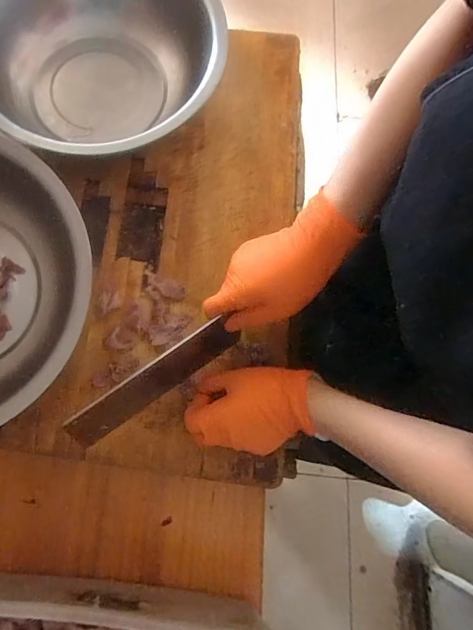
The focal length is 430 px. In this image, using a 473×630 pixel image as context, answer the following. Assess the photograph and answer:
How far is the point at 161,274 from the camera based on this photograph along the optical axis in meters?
0.57

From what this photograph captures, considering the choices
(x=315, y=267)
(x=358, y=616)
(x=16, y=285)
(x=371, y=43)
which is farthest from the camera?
(x=371, y=43)

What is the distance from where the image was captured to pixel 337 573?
136.4cm

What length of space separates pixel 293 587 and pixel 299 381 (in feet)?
3.62

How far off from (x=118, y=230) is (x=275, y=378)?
0.944ft

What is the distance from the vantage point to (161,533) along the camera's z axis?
22.99 inches

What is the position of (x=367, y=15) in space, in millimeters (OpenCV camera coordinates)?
(483, -1183, 1764)

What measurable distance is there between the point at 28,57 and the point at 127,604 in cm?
73.9

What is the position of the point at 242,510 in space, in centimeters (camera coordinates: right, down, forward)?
(-0.4, 25.2, 60.8)

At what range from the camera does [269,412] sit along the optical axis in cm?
48.3

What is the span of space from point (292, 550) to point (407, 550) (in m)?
0.30

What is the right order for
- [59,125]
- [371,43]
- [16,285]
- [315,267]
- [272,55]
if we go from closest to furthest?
[315,267], [16,285], [59,125], [272,55], [371,43]

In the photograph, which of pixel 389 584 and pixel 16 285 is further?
pixel 389 584

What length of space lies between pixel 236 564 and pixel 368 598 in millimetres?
957

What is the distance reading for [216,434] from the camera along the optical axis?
19.38 inches

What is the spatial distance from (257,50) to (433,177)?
0.50 meters

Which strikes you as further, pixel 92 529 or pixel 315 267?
pixel 92 529

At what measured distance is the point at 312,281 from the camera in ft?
1.46

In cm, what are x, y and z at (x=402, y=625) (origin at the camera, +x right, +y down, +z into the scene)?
(40.7, 81.6, 136.2)

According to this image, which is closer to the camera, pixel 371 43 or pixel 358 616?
pixel 358 616

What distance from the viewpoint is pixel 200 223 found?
0.60m

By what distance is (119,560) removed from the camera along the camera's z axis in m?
0.56

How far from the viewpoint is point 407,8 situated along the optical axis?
1736mm
